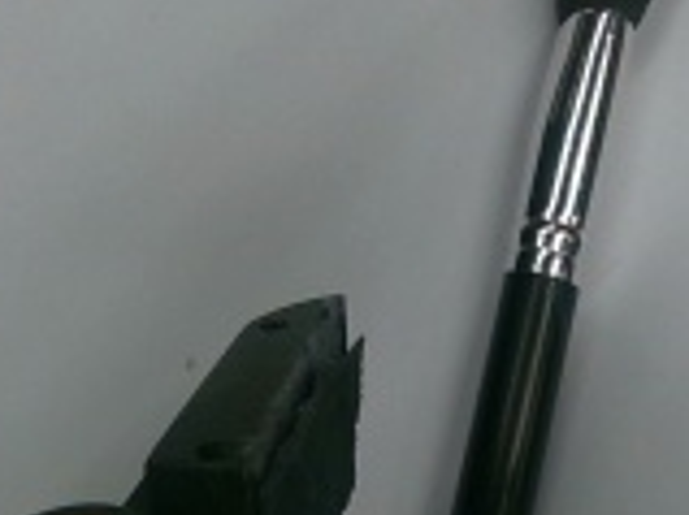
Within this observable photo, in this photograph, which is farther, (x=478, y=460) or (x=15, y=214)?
(x=15, y=214)

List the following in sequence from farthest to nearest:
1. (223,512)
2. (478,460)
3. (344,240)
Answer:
1. (344,240)
2. (478,460)
3. (223,512)

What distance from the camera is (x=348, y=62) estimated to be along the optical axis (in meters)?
0.169

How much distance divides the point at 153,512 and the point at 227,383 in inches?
0.64

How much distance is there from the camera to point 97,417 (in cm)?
15.6

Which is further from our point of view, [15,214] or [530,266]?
[15,214]

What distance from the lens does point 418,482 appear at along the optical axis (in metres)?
0.144

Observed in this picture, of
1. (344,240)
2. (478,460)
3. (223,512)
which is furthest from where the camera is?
(344,240)

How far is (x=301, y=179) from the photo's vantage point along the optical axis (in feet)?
0.536

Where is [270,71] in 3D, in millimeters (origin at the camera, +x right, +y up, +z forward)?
(-12, 32, 171)

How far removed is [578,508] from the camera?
0.139 meters

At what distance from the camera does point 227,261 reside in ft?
0.528

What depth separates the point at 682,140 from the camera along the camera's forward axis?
6.10 inches

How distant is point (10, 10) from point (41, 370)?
0.219 feet

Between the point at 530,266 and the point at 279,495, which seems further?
the point at 530,266

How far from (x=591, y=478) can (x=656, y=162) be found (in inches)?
2.15

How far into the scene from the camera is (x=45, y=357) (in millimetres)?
160

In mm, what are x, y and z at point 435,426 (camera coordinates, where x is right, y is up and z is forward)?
(14, -27, 147)

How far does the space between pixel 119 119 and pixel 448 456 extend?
8.1 cm

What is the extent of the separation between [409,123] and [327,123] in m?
0.014

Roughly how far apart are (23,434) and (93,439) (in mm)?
11

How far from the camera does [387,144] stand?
0.163 metres

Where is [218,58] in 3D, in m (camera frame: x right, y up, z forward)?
(-0.021, 0.035, 0.173)
